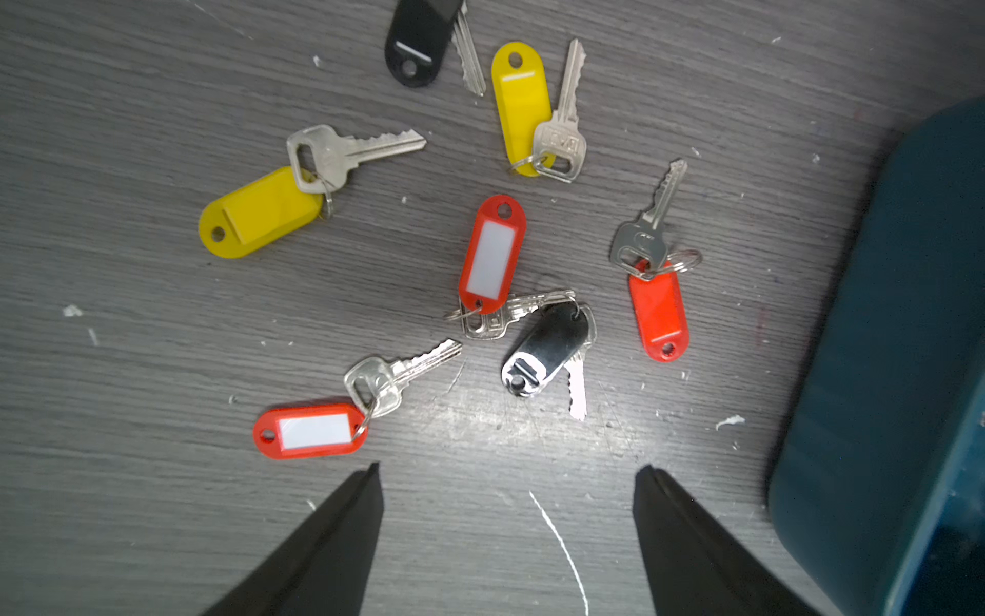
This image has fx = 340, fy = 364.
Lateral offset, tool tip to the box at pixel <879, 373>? Right by 15.0 cm.
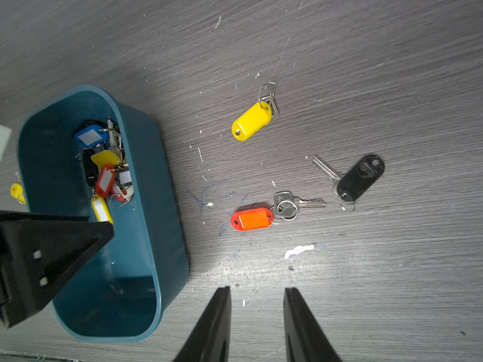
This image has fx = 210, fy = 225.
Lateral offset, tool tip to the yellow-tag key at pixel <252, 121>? Left by 1.4 cm.
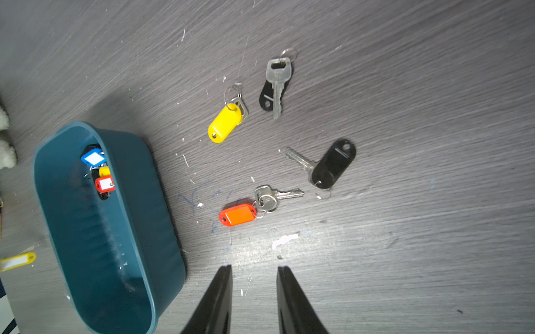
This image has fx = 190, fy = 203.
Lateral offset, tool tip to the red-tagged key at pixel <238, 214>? Left by 2.7 cm.
